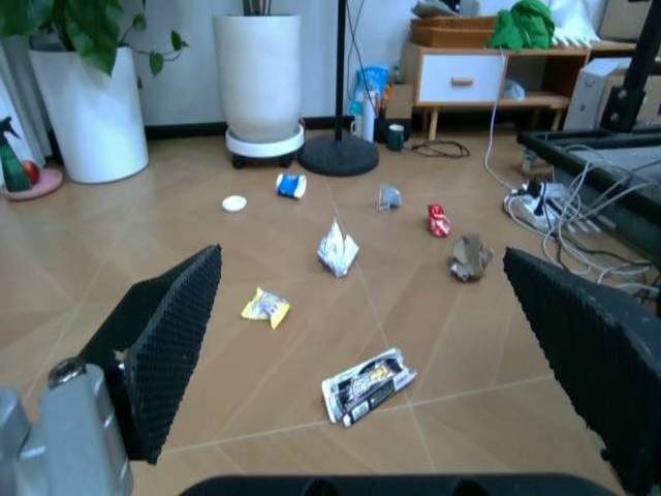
estimated depth of pixel <137, 64> ... 1.80 metres.
pixel <494, 79> z distance from camera ... 1.82 metres.
pixel <34, 409>/pixel <114, 33> closer to camera ... Pixel <34, 409>.
farther target (pixel <243, 397>, pixel <577, 218>) ... Pixel <577, 218>.
distance camera to pixel <632, 175> ... 1.21 metres.
est. distance pixel <243, 397> to pixel <632, 175> ... 1.48 metres.
estimated 3D distance, pixel <114, 33> to pixel <494, 79> ... 1.83 metres.
